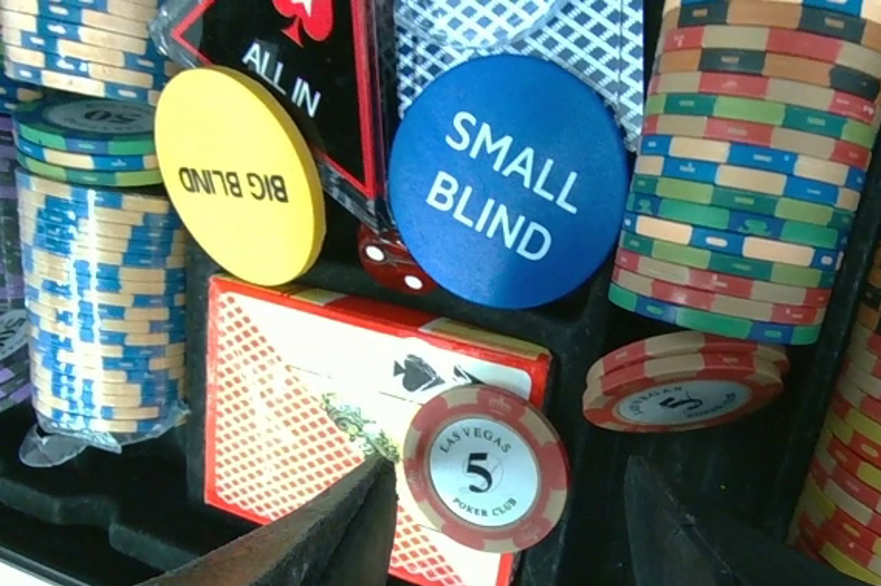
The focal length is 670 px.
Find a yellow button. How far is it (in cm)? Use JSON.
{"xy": [233, 146], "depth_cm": 14.1}
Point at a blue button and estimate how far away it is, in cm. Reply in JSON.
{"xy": [505, 155], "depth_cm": 12.9}
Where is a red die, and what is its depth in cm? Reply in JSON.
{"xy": [392, 266], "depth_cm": 15.1}
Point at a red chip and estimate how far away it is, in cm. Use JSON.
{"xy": [483, 444], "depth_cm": 14.9}
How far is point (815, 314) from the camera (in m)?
0.114
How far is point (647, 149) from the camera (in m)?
0.114
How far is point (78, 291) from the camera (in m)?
0.157
